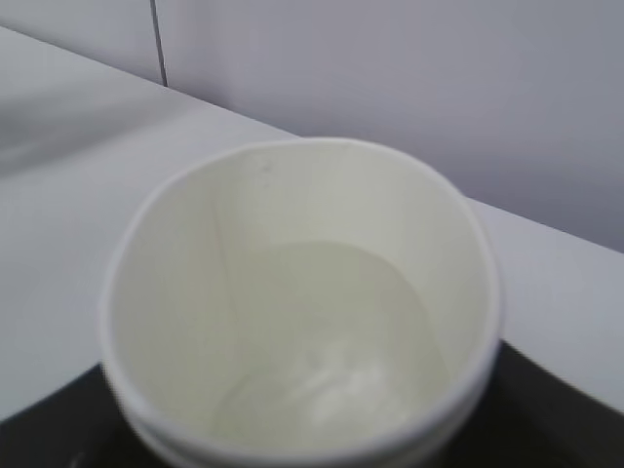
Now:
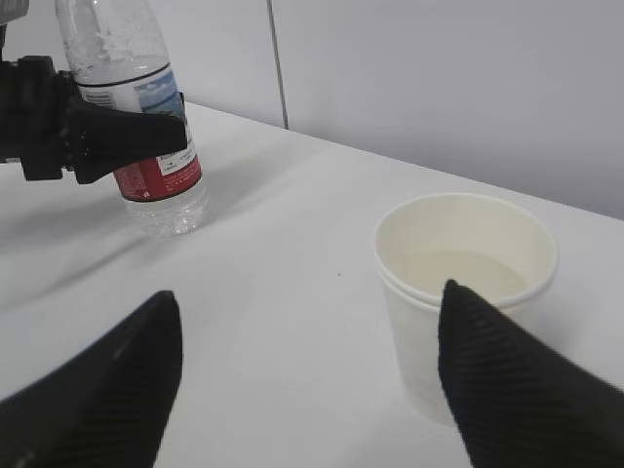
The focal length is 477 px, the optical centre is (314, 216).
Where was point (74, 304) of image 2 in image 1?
out of view
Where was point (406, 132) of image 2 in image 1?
[308, 98]
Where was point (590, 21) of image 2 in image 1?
out of view
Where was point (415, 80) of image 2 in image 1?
[320, 26]
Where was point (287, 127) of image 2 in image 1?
[164, 82]
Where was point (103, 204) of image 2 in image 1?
out of view
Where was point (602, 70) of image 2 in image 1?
[563, 22]
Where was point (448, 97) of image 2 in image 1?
[360, 52]
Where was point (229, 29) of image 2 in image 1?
out of view
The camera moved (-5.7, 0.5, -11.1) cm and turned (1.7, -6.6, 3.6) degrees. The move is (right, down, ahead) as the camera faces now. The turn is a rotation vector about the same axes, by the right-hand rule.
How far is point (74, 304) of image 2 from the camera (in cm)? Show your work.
Match in image 1: out of view, so can't triangulate
Estimated depth ≈ 33.3 cm
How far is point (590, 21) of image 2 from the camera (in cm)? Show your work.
Match in image 1: out of view, so can't triangulate
Estimated depth ≈ 32.2 cm
